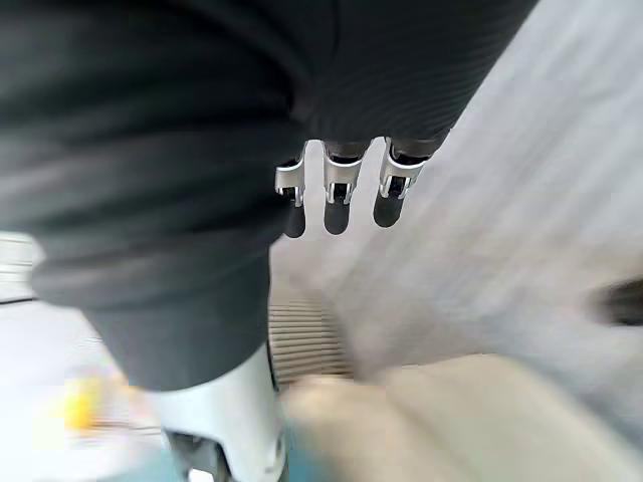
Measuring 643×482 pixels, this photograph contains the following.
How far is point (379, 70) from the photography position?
64 millimetres

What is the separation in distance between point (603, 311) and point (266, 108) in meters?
0.59

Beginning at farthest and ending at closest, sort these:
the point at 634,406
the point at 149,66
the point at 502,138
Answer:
the point at 502,138, the point at 634,406, the point at 149,66

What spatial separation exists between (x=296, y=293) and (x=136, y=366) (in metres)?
0.72

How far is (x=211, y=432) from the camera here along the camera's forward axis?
8.1cm

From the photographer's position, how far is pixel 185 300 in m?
0.06

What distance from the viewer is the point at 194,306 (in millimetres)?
62

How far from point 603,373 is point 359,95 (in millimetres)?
587

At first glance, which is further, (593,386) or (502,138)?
(502,138)

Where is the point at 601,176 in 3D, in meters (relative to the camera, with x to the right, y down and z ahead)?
(0.436, -0.118, 0.456)

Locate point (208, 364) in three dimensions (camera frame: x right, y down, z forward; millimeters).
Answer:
(-25, 26, 71)

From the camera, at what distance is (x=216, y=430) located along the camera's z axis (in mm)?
81

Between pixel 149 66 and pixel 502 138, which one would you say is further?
pixel 502 138

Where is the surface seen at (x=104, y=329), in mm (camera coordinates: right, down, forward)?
(-43, 16, 62)

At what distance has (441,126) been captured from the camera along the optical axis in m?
0.09

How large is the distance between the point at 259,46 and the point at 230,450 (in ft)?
0.32

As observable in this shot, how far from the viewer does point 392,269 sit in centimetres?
66.1

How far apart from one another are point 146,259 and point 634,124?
2.157 ft

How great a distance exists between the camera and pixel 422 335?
0.61 m

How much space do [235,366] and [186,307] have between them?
2.3 centimetres

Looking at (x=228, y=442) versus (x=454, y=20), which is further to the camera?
(x=228, y=442)

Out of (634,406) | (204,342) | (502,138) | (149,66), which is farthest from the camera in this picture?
(502,138)

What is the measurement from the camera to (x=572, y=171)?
48.0cm
